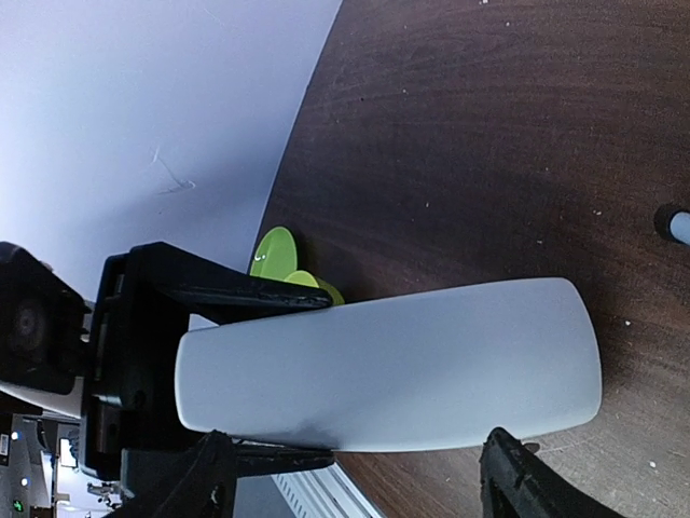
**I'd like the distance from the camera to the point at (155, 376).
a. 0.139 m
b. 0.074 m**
a. 0.139 m

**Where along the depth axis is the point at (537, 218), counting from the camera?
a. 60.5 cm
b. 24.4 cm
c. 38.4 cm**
b. 24.4 cm

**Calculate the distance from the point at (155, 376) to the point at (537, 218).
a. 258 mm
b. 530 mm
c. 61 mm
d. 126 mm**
a. 258 mm

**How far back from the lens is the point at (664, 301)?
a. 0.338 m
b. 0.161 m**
b. 0.161 m

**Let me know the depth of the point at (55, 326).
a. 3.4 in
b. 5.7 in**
a. 3.4 in

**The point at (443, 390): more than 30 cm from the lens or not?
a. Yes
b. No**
b. No

